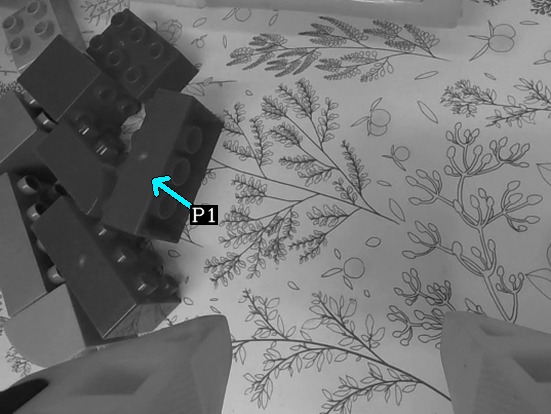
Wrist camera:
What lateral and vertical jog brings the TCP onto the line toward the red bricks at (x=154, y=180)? Left: 75 millimeters, up: 1 millimeter.
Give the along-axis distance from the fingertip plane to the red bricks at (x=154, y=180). 82 millimeters.
